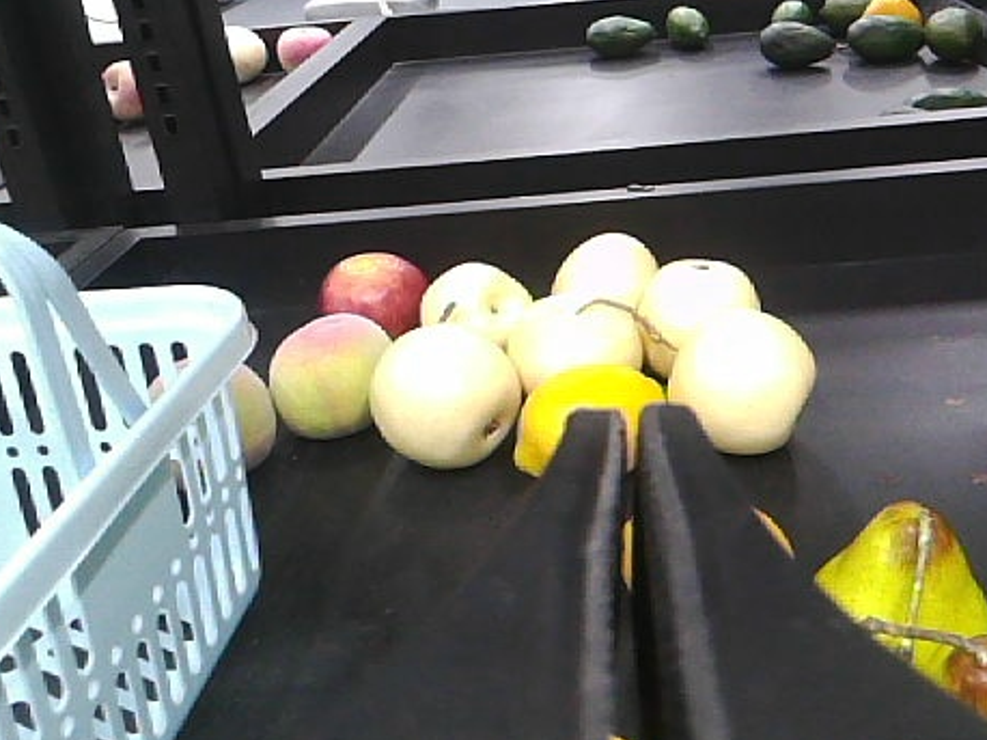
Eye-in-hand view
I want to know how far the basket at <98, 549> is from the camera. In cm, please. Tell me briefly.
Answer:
Seen from the camera, the basket at <98, 549> lies at a depth of 38 cm.
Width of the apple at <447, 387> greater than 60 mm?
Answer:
yes
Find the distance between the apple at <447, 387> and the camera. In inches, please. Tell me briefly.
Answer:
Measured from the camera, the apple at <447, 387> is 24 in away.
